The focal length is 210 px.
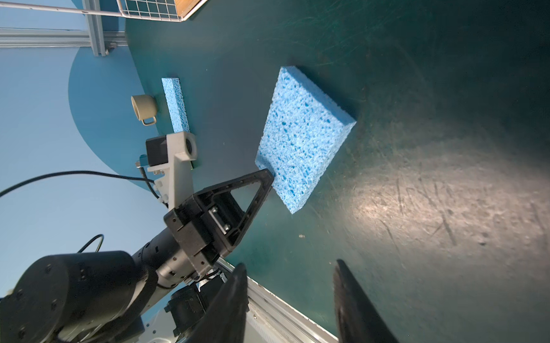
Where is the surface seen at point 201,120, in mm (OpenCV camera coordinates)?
(-137, -91, 403)

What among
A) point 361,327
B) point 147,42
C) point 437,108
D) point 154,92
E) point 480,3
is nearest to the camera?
point 361,327

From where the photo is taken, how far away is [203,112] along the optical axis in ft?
1.26

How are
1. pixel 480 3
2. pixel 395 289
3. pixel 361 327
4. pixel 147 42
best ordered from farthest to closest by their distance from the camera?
1. pixel 147 42
2. pixel 395 289
3. pixel 480 3
4. pixel 361 327

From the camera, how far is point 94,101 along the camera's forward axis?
706 millimetres

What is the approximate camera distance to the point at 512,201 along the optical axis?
4.17 inches

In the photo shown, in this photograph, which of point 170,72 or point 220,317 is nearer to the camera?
point 220,317

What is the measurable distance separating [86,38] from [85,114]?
0.23m

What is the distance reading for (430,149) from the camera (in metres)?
0.13

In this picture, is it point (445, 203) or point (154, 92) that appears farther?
point (154, 92)

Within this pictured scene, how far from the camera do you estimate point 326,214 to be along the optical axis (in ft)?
0.72

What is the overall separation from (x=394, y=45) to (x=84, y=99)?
0.90m

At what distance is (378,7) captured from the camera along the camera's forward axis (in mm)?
122

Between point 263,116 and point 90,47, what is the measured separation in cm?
80.9

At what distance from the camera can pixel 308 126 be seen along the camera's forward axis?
180 mm

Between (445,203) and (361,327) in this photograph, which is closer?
(361,327)

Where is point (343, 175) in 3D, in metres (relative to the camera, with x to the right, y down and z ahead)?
(0.060, 0.002, 0.185)

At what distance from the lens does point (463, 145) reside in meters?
0.11

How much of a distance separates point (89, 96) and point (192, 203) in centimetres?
74.9

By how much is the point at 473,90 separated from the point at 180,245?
0.797 feet

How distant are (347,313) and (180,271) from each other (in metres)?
0.21

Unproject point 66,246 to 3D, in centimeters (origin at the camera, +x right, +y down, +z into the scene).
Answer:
(-61.1, 20.4, 67.7)

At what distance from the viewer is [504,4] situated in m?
0.09
